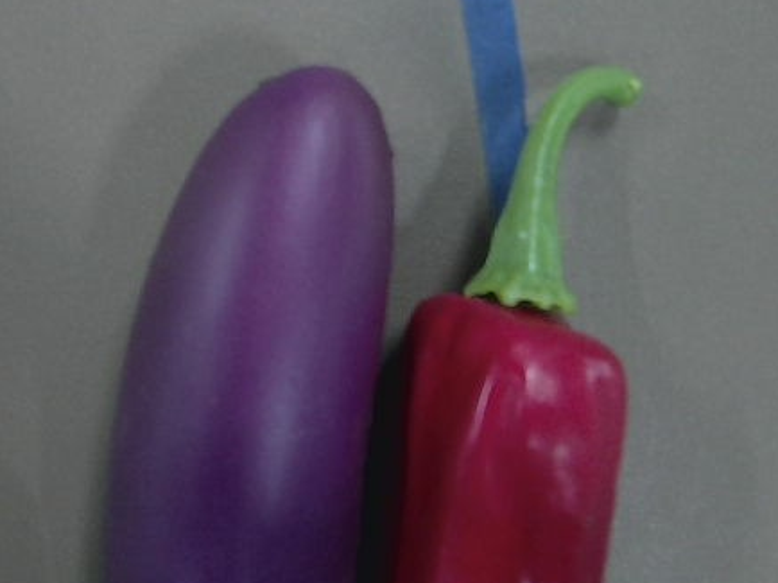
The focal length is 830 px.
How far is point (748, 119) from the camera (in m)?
0.159
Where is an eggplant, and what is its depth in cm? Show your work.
Pixel: (257, 336)
Edge pixels: (134, 328), (378, 356)
Apparent size = sqrt((378 - 134)^2 + (356 - 328)^2) = 246 px
Actual size: about 3.8 cm
Depth = focal length * actual size / apparent size = 830 * 3.8 / 246 = 12.8 cm
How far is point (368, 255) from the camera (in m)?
0.128
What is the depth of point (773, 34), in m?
0.159
